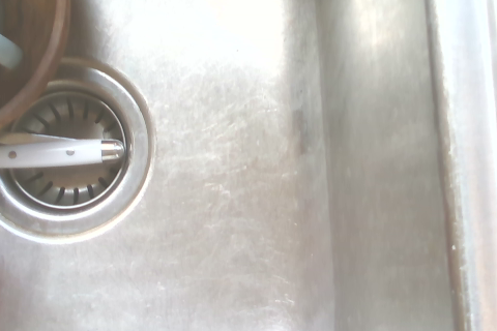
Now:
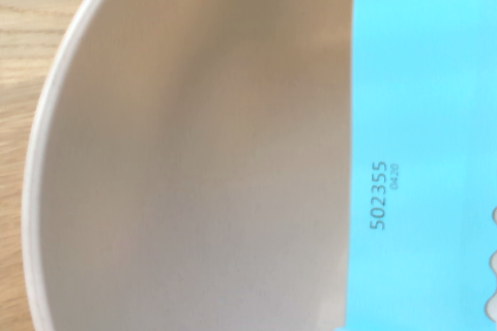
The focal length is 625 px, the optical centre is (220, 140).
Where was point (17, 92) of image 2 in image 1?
out of view
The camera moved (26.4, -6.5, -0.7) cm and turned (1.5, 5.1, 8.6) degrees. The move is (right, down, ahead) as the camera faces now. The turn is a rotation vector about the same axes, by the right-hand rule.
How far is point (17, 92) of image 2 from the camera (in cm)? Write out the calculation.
In image 1: out of view, so can't triangulate
Estimated depth ≈ 23.7 cm
